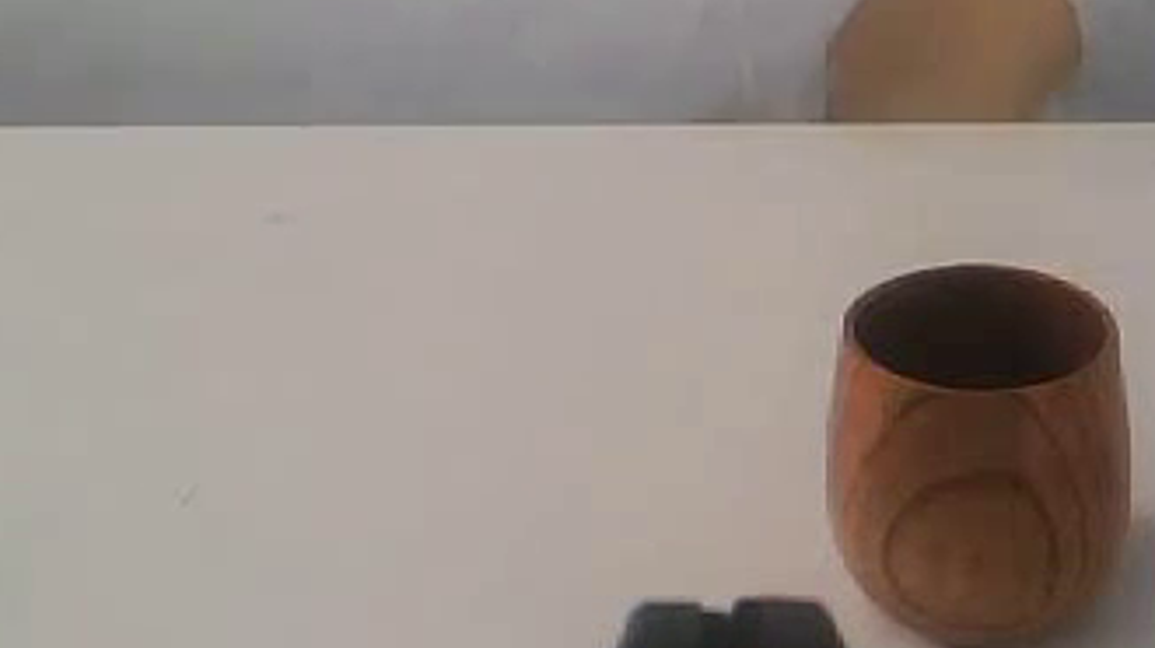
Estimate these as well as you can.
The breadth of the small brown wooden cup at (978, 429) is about 7.2 cm.
